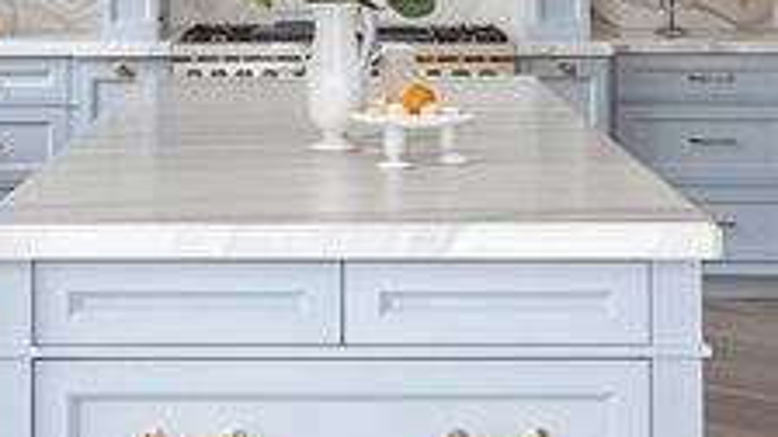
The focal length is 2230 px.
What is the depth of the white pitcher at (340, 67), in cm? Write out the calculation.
Edge pixels: (345, 2), (332, 152)
Actual size ≈ 25.0 cm
Size in pixels = √((345 - 332)² + (152 - 2)²) = 151 px
Depth = focal length × actual size / size in pixels = 2230 × 25.0 / 151 = 369.2 cm
